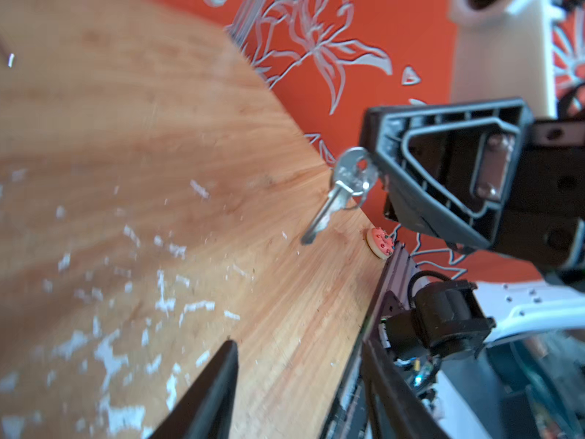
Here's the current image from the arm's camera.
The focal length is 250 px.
Euclidean distance the surface at [275, 380] to the silver key at pixel [344, 190] (inches): 9.5
the silver key at pixel [344, 190] distance to camera (inches): 3.8
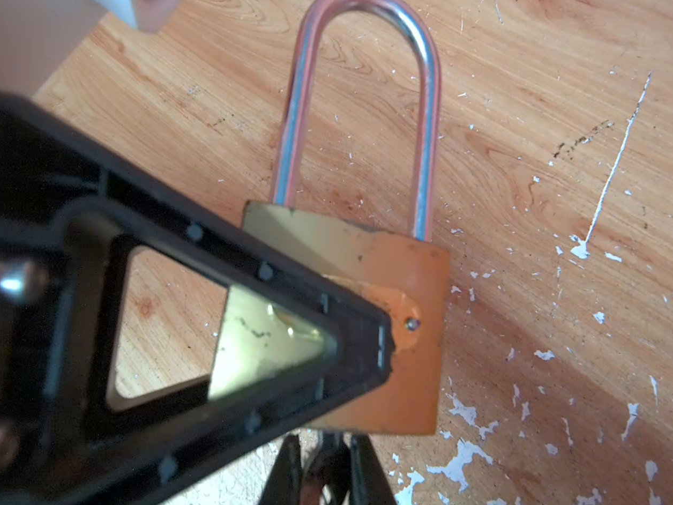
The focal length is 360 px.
Euclidean distance the small dark key at pixel [315, 494] to the padlock at pixel [403, 325] (inches): 1.7
the padlock at pixel [403, 325] distance to camera (inches): 3.5
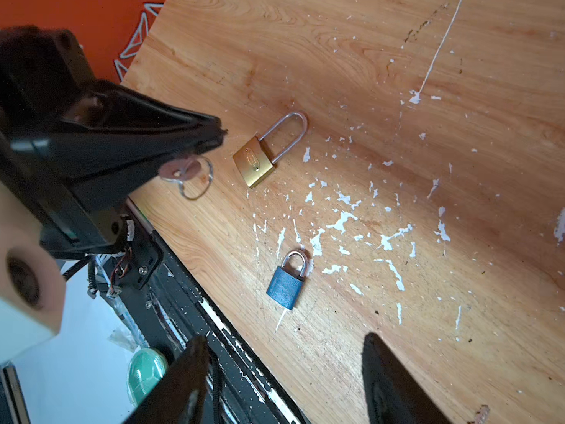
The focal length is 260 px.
Euclidean distance the key at pixel [181, 170] to the brass padlock at pixel [254, 163] (inches): 8.3
the surface at [68, 367] distance to camera (inches): 18.8
